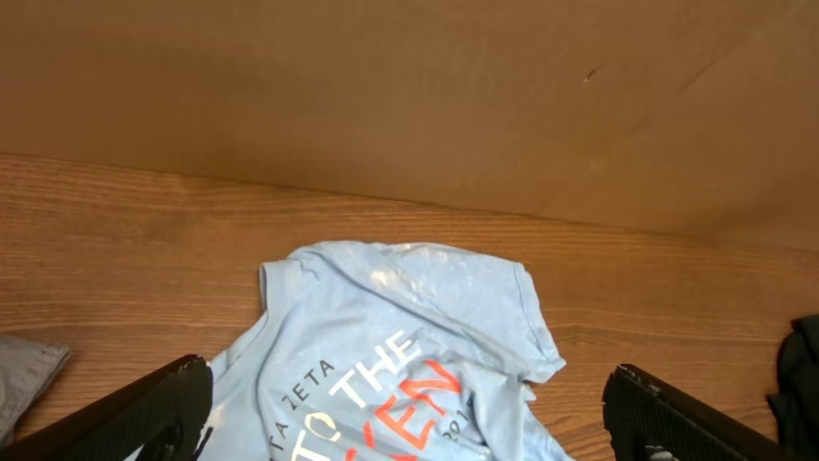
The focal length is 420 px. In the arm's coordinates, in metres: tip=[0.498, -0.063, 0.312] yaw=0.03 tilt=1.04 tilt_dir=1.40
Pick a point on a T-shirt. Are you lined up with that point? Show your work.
T-shirt: pixel (393, 350)
Going straight down, the gripper lands at: (287, 457)
Gap right in the image ~ 0.090 m
Gap up in the image ~ 0.100 m
Image right, in the arm's axes = (cos(yaw), sin(yaw)) = (cos(0.03), sin(0.03)) = (1.000, 0.030)
Image up, in the arm's axes = (-sin(yaw), cos(yaw)) = (-0.030, 1.000)
Move = gap right * image right + gap up * image up = 0.090 * (1.000, 0.030) + 0.100 * (-0.030, 1.000) = (0.087, 0.103) m
Goal = tip + move = (0.498, -0.063) + (0.087, 0.103) = (0.585, 0.040) m
Distance to move = sqrt(0.087**2 + 0.103**2) = 0.135 m
Lined up (within 0.02 m)? 0.135 >= 0.02, so no
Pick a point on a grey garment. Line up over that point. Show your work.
Grey garment: pixel (32, 360)
Going straight down, the gripper lands at: (287, 457)
Gap right in the image ~ -0.182 m
Gap up in the image ~ 0.049 m
Image right, in the arm's axes = (cos(yaw), sin(yaw)) = (cos(0.03), sin(0.03)) = (1.000, 0.030)
Image up, in the arm's axes = (-sin(yaw), cos(yaw)) = (-0.030, 1.000)
Move = gap right * image right + gap up * image up = -0.182 * (1.000, 0.030) + 0.049 * (-0.030, 1.000) = (-0.183, 0.044) m
Goal = tip + move = (0.498, -0.063) + (-0.183, 0.044) = (0.315, -0.019) m
Distance to move = sqrt((-0.183)**2 + 0.044**2) = 0.188 m
Lined up to begin with (within 0.02 m)? 0.188 >= 0.02, so no
